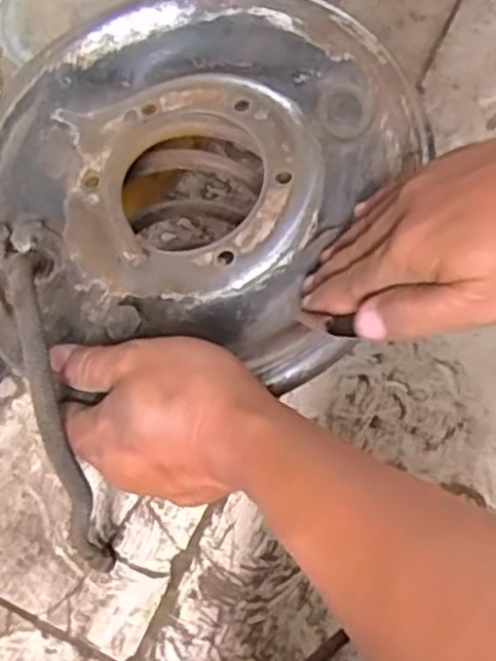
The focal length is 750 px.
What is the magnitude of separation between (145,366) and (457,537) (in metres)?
0.161

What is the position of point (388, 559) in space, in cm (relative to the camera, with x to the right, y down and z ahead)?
(4.6, 7.5, 24.7)

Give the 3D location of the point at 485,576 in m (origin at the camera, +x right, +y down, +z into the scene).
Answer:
(0.071, 0.074, 0.224)

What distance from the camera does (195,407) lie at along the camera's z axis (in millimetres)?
337

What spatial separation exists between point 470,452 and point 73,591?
35.1 cm

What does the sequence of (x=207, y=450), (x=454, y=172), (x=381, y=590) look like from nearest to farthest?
(x=381, y=590) → (x=454, y=172) → (x=207, y=450)

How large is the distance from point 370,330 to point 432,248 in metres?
0.049

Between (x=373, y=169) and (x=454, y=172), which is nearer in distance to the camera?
(x=454, y=172)

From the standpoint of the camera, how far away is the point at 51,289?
421mm

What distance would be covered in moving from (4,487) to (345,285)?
44.1 centimetres

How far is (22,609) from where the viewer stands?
630 millimetres

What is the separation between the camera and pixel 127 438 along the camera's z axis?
34.2 cm

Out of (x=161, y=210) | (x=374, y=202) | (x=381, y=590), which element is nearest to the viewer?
(x=381, y=590)

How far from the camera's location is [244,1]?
0.455 meters

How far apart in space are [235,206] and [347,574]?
0.336m

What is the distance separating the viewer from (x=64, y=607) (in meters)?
0.627

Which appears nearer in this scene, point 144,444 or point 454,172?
point 454,172

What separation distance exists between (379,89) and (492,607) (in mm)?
295

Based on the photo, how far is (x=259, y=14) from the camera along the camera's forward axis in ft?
1.486

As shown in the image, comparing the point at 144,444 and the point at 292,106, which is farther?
the point at 292,106

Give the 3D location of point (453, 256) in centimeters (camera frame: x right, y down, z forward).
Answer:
(8.1, -2.9, 29.4)

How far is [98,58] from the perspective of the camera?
47.3 cm

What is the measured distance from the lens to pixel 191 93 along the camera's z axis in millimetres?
448
